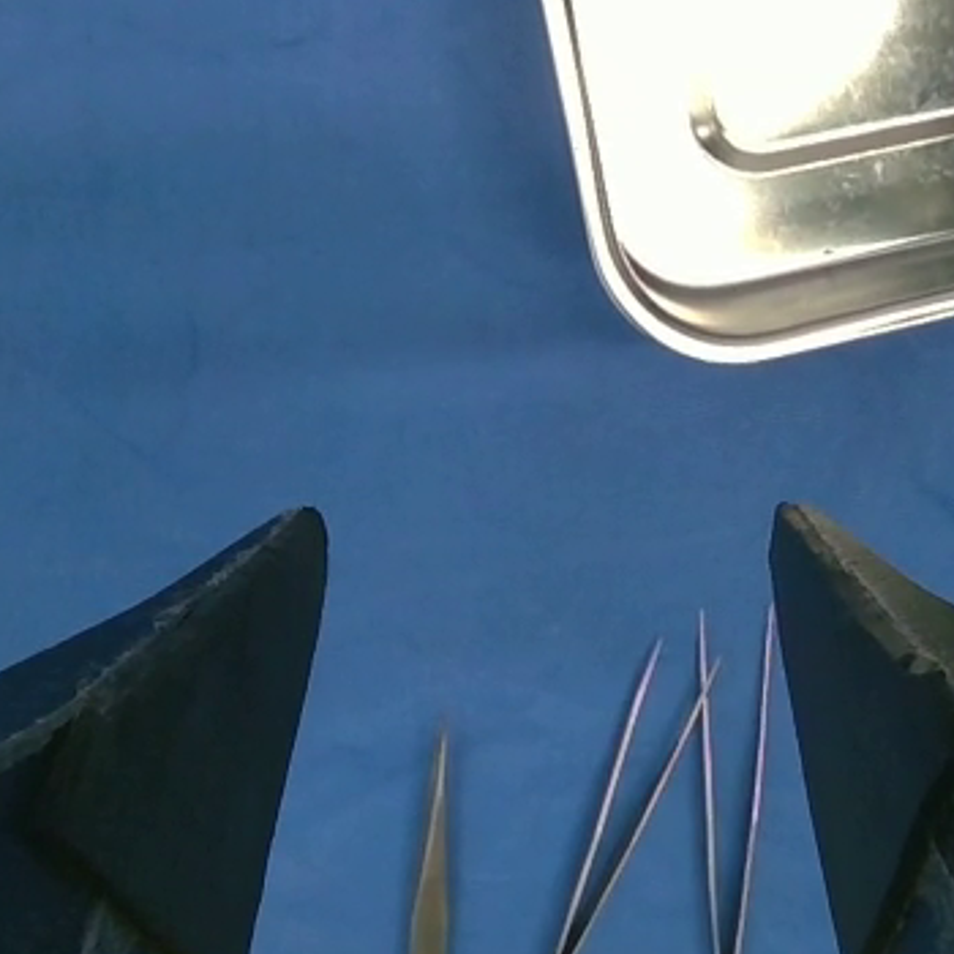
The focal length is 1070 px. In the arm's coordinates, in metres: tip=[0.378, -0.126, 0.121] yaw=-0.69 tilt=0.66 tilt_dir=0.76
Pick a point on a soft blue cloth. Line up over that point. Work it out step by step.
Soft blue cloth: at (151, 213)
Spot straight below the gripper: (527, 367)
Error right in the picture ≈ -0.083 m
Error up in the picture ≈ 0.036 m
Picture right, in the arm's axes = (cos(yaw), sin(yaw)) = (cos(-0.69), sin(-0.69)) = (0.771, -0.637)
Picture up, in the arm's axes = (-sin(yaw), cos(yaw)) = (0.637, 0.771)
Move = error right × picture right + error up × picture up = -0.083 × (0.771, -0.637) + 0.036 × (0.637, 0.771) = (-0.041, 0.081) m
Target = tip + move = (0.378, -0.126) + (-0.041, 0.081) = (0.337, -0.045) m
Length of the move = √((-0.041)² + 0.081²) = 0.091 m
Lined up already (within 0.02 m)? 0.091 ≥ 0.02, so no
